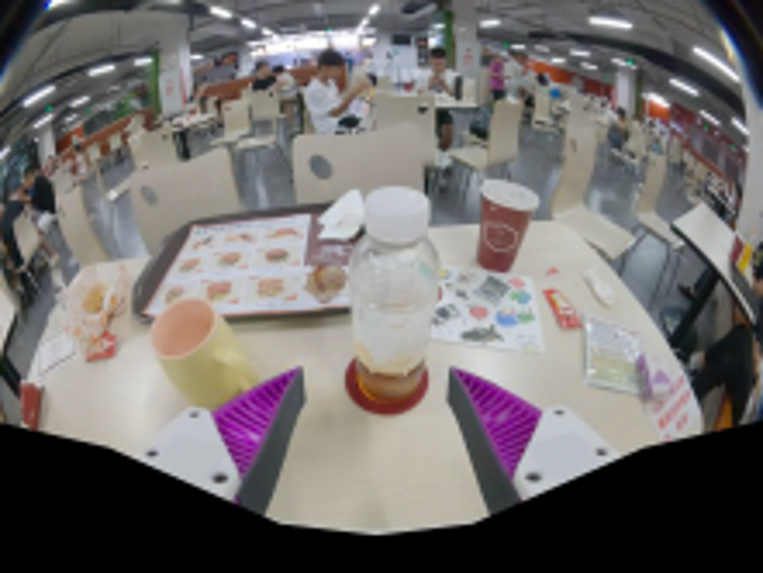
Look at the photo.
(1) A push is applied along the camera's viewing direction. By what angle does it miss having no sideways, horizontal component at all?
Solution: 47 degrees
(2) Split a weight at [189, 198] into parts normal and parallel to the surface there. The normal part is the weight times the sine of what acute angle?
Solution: 15 degrees
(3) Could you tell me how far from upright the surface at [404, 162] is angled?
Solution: 17 degrees
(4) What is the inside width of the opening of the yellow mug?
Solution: 77 mm
